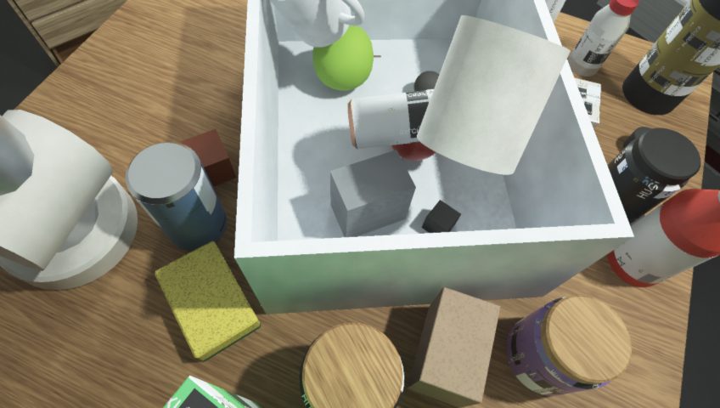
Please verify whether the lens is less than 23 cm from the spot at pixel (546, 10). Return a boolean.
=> false
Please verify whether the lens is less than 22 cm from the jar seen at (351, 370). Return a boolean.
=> false
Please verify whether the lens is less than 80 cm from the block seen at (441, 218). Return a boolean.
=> true
